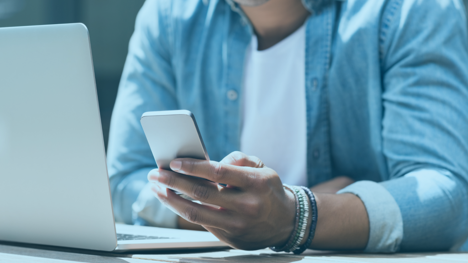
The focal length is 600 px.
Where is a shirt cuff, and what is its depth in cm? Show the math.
Position in the image: (379, 216)
Endpoints: (365, 181), (394, 251)
Size in pixels = √((394 − 365)² + (251 − 181)²) = 76 px
Physical size ≈ 10.5 cm
Depth = focal length × physical size ÷ size in pixels = 600 × 10.5 ÷ 76 = 82.9 cm
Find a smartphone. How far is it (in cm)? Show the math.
Position in the image: (173, 137)
Endpoints: (141, 115), (225, 185)
Size in pixels = √((225 − 141)² + (185 − 115)²) = 109 px
Physical size ≈ 12.1 cm
Depth = focal length × physical size ÷ size in pixels = 600 × 12.1 ÷ 109 = 66.6 cm
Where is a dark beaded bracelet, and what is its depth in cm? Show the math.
Position in the image: (313, 223)
Endpoints: (305, 250), (311, 191)
Size in pixels = √((311 − 305)² + (250 − 191)²) = 59 px
Physical size ≈ 7.6 cm
Depth = focal length × physical size ÷ size in pixels = 600 × 7.6 ÷ 59 = 77.3 cm
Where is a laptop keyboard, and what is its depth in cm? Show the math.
Position in the image: (137, 237)
Endpoints: (117, 237), (170, 238)
Size in pixels = √((170 − 117)² + (238 − 237)²) = 53 px
Physical size ≈ 6.9 cm
Depth = focal length × physical size ÷ size in pixels = 600 × 6.9 ÷ 53 = 78.1 cm
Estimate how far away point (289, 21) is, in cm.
120.3
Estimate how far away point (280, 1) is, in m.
1.179
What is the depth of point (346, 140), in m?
1.119
